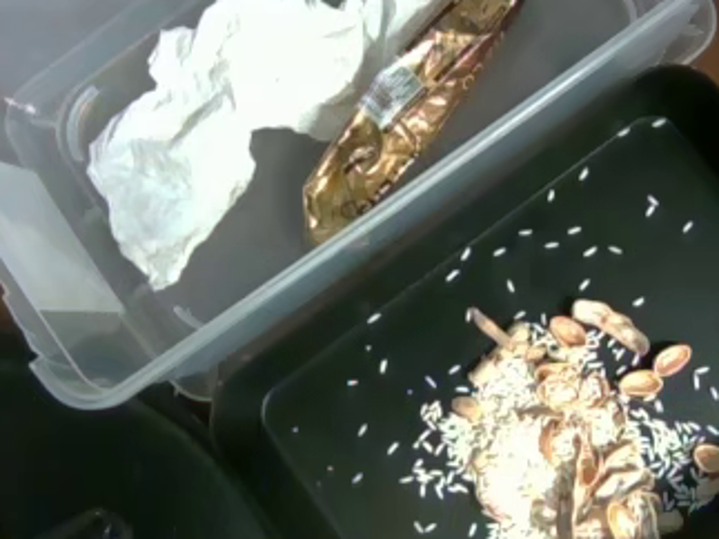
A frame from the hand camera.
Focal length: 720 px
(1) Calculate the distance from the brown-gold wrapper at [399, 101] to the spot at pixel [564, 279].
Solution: 11.5 centimeters.
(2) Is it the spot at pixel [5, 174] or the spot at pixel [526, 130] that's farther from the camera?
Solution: The spot at pixel [5, 174].
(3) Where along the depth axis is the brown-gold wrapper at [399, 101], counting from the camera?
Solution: 34.1 centimeters.
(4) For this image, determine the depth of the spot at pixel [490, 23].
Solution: 33.1 centimeters.
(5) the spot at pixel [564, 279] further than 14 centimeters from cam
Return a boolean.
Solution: True
